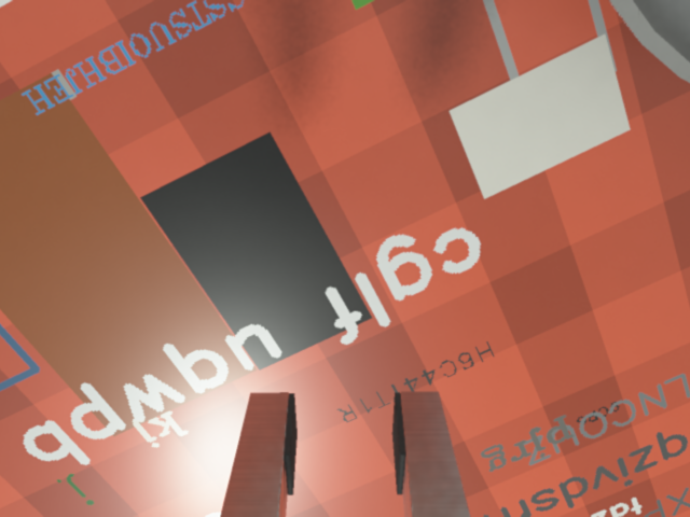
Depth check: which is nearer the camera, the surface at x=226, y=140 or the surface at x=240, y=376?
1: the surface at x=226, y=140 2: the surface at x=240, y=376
1

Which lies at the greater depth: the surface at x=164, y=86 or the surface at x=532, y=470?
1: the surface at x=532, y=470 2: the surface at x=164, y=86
1

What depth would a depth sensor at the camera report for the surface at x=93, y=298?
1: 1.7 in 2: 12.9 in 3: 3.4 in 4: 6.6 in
4

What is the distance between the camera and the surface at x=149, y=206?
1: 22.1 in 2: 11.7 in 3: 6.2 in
3

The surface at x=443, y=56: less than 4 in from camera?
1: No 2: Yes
1

